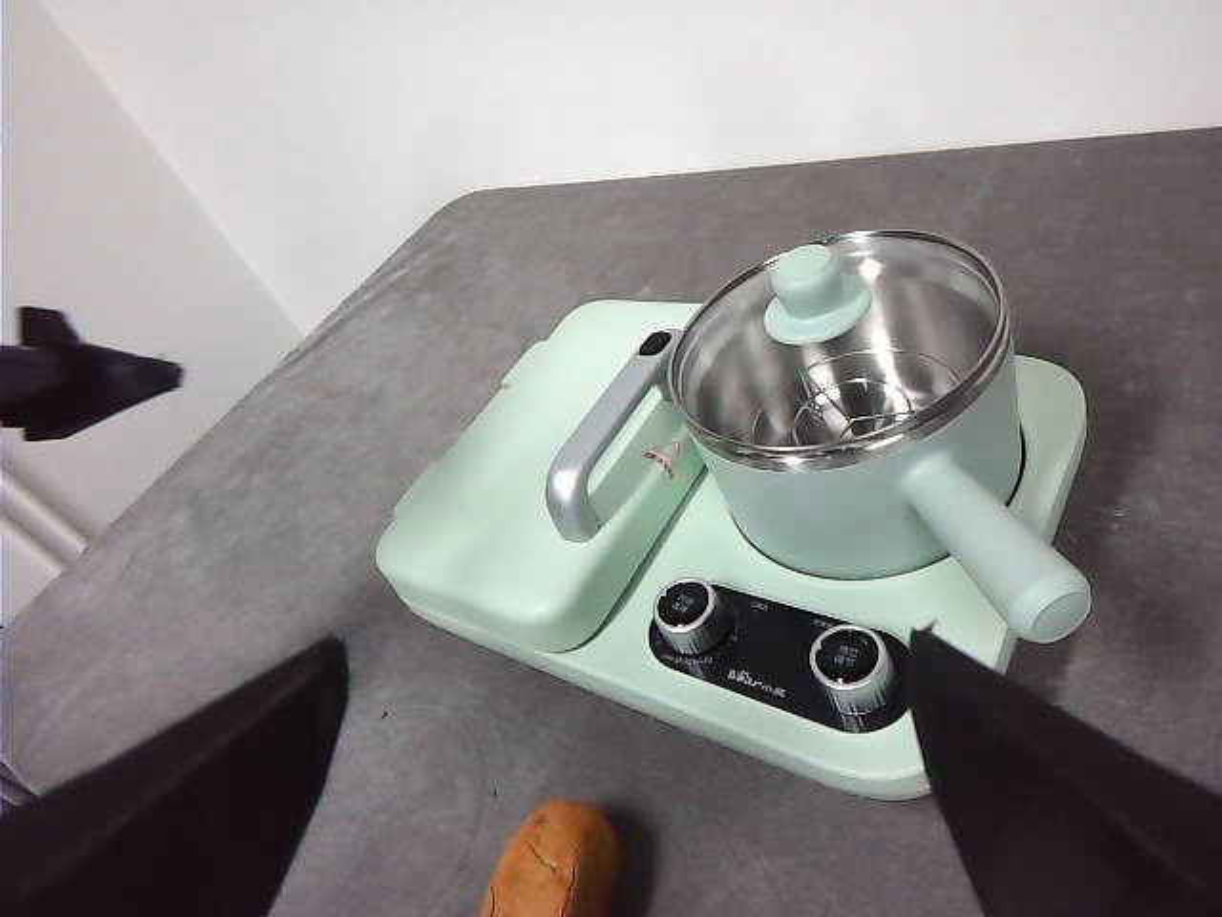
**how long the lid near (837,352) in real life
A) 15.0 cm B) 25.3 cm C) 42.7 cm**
A)

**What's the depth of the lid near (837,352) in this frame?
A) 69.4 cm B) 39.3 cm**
B)

